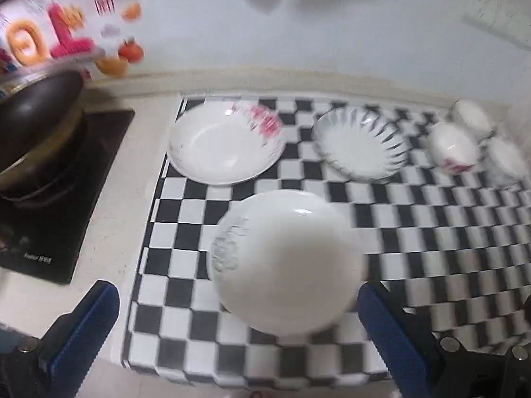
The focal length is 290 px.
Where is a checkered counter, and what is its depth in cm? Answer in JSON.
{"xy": [472, 235], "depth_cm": 38.1}
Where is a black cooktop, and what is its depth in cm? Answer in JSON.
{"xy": [45, 207], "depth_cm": 46.1}
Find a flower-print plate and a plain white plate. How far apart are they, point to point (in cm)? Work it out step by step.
Flower-print plate: at (225, 145), depth ≈ 52.1 cm
Plain white plate: at (285, 261), depth ≈ 38.8 cm
Difference in the image plane ≈ 20.1 cm
Depth difference = 52.1 - 38.8 = 13.3 cm
Total distance = √(difference in the image plane² + depth difference²) = √(20.1² + 13.3²) = 24.1 cm
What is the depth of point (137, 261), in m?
0.401
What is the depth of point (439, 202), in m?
0.424
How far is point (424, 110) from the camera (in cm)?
56.2
